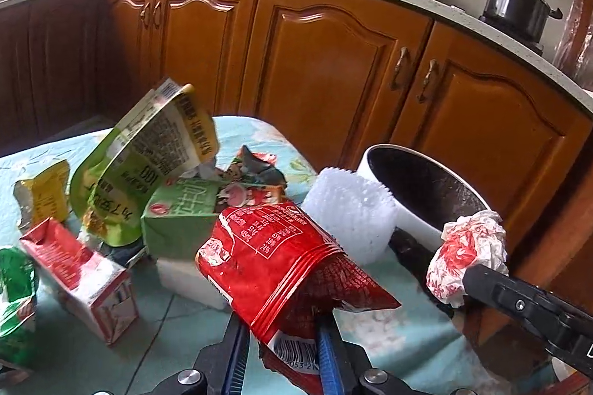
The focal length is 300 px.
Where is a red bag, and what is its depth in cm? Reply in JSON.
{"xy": [278, 270], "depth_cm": 11.5}
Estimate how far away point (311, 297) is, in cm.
12.0
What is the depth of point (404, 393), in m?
0.07
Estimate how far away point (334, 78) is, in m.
0.70
